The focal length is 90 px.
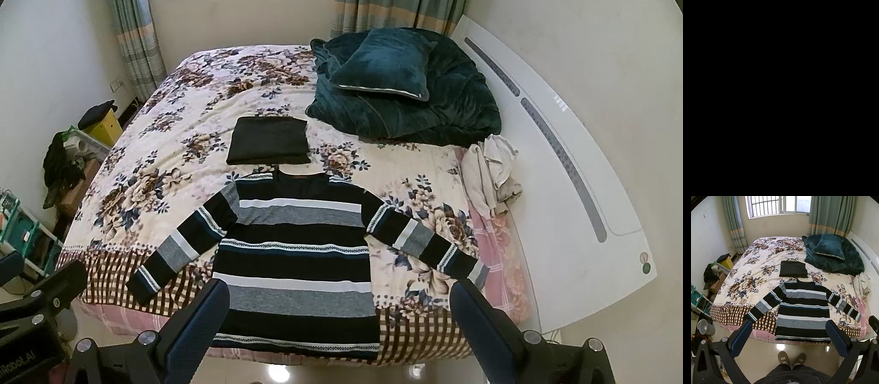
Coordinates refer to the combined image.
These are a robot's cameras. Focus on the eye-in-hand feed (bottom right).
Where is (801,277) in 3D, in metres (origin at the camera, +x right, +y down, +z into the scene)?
(0.179, -0.139, 0.929)

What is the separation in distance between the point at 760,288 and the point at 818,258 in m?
0.764

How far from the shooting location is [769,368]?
778 mm

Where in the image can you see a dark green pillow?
(829, 246)

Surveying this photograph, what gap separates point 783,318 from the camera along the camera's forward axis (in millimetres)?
672

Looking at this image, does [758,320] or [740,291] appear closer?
[758,320]

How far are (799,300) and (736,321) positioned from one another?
0.602 metres

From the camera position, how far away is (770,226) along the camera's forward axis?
1.567 m

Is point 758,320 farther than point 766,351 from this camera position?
No

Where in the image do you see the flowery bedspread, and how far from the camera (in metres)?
(753, 271), 1.003 metres

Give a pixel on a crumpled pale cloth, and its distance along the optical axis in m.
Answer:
(860,284), 0.775 m

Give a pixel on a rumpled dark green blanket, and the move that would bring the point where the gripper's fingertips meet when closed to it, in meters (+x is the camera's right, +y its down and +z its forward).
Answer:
(838, 261), offset (0.626, -0.394, 0.744)

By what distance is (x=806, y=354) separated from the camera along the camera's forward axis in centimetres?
86.7

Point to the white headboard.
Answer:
(877, 276)

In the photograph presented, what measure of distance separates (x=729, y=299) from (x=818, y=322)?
2.885 ft

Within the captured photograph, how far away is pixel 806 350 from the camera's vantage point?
0.899 metres

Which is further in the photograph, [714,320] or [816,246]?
[816,246]

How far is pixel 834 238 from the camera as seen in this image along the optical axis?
3.363 ft

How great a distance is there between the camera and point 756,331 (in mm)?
617

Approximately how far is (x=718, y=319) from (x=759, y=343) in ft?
1.986

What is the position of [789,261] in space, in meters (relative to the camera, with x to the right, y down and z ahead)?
(0.052, -0.341, 1.044)

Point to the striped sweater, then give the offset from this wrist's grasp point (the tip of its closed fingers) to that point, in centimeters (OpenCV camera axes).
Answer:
(803, 307), offset (14.7, 10.7, 60.2)

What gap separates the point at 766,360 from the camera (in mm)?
844
